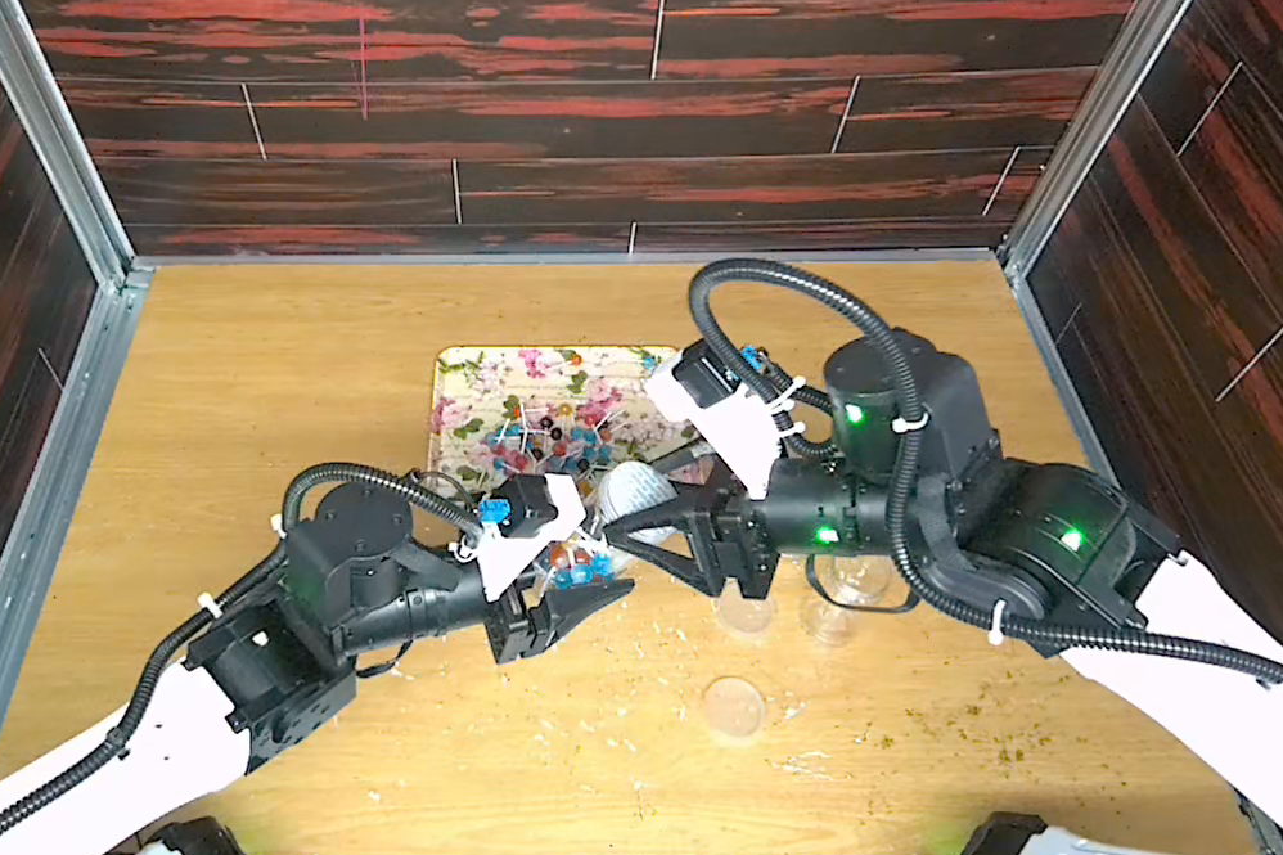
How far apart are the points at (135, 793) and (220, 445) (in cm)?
58.5
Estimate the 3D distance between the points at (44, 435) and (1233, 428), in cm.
124.8
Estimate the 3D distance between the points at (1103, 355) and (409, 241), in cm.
84.2
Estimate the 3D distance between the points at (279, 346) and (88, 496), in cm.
26.8
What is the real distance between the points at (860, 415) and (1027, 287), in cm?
93.5
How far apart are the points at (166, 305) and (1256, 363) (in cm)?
116.8
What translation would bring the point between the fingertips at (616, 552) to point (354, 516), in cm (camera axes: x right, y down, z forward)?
-16.4, -4.6, -11.8
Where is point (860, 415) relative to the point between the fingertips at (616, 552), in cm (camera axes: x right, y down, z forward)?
10.0, -11.0, -20.2
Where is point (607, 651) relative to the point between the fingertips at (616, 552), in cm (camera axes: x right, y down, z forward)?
1.5, 14.4, 23.4
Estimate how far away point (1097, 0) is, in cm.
97.5
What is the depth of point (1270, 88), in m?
0.835
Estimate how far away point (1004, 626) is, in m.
0.452
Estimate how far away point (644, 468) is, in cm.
62.4
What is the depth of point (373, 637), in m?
0.591
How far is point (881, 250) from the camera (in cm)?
122.3
